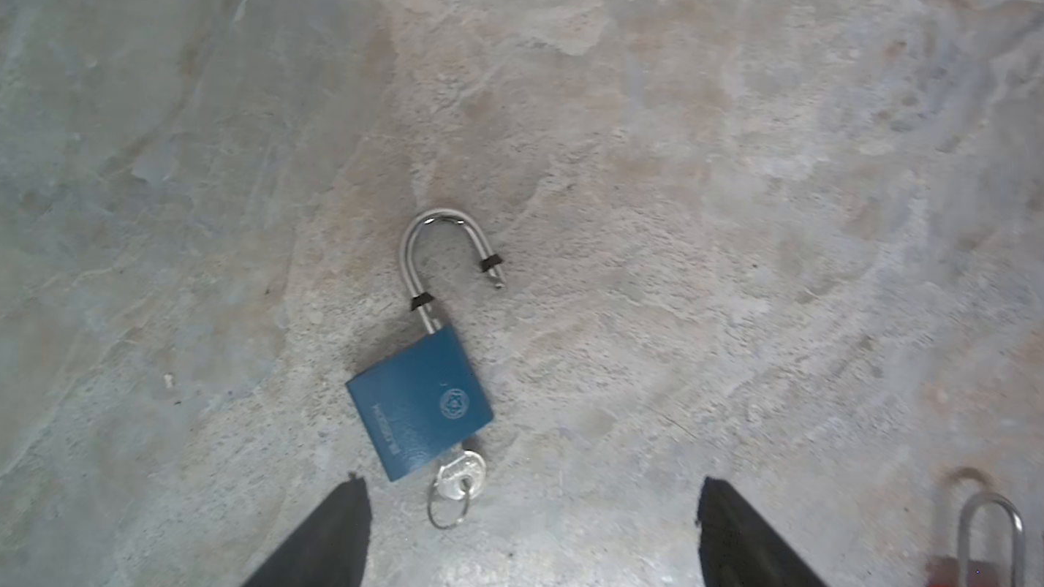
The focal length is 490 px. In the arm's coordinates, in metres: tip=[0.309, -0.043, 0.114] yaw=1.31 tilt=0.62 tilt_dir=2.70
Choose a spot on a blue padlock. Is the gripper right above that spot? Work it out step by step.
Blue padlock: at (422, 402)
Spot straight below the gripper: (493, 395)
Offset right in the image ≈ -0.028 m
Offset up in the image ≈ 0.002 m
Image right, in the arm's axes = (cos(yaw), sin(yaw)) = (cos(1.31), sin(1.31)) = (0.258, 0.966)
Image up, in the arm's axes = (-sin(yaw), cos(yaw)) = (-0.966, 0.258)
Move = offset right · image right + offset up · image up = -0.028 · (0.258, 0.966) + 0.002 · (-0.966, 0.258) = (-0.009, -0.027) m
New position = tip + move = (0.309, -0.043) + (-0.009, -0.027) = (0.300, -0.070) m
Distance to move = √((-0.009)² + (-0.027)²) = 0.028 m
Lined up (within 0.02 m)? 0.028 ≥ 0.02, so no
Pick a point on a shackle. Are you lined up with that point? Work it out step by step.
Shackle: at (422, 298)
Spot straight below the gripper: (493, 395)
Offset right in the image ≈ -0.029 m
Offset up in the image ≈ 0.037 m
Image right, in the arm's axes = (cos(yaw), sin(yaw)) = (cos(1.31), sin(1.31)) = (0.258, 0.966)
Image up, in the arm's axes = (-sin(yaw), cos(yaw)) = (-0.966, 0.258)
Move = offset right · image right + offset up · image up = -0.029 · (0.258, 0.966) + 0.037 · (-0.966, 0.258) = (-0.043, -0.018) m
New position = tip + move = (0.309, -0.043) + (-0.043, -0.018) = (0.266, -0.061) m
Distance to move = √((-0.043)² + (-0.018)²) = 0.047 m
Lined up (within 0.02 m)? 0.047 ≥ 0.02, so no
